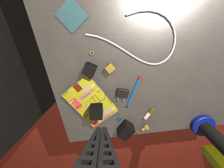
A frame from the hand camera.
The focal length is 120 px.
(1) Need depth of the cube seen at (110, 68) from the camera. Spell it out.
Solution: Thirty-nine centimetres.
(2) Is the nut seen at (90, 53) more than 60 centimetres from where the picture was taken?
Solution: No.
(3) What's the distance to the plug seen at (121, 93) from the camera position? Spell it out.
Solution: Forty-three centimetres.
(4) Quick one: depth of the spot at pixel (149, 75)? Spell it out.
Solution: Forty-two centimetres.
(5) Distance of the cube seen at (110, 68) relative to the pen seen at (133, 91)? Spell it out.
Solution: Twelve centimetres.
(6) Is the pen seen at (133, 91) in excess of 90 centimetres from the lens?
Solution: No.
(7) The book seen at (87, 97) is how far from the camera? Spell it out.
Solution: Forty-three centimetres.
